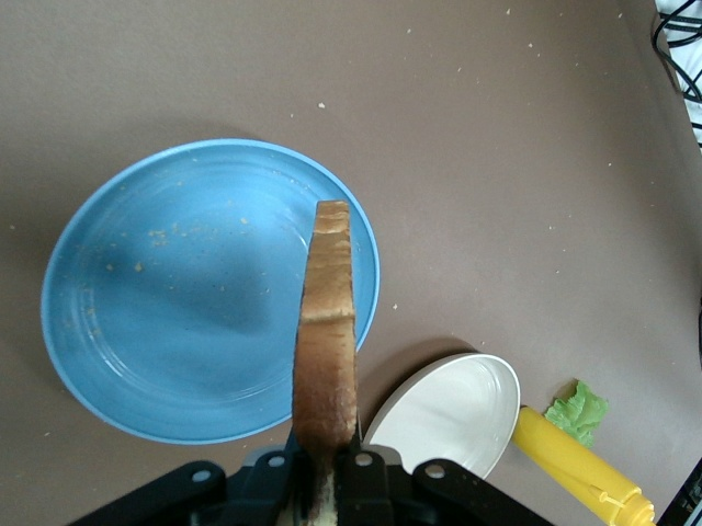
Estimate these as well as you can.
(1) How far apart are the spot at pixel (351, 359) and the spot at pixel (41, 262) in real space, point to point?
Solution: 19.9 cm.
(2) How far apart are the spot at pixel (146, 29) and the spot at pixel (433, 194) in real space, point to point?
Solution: 22.3 cm.
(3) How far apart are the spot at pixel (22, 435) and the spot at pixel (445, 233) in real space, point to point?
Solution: 32.5 cm.
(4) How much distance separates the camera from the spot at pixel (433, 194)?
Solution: 34.4 cm.
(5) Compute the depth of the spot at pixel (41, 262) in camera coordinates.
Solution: 22.5 cm.
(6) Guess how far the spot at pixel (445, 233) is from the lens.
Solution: 36.5 cm.
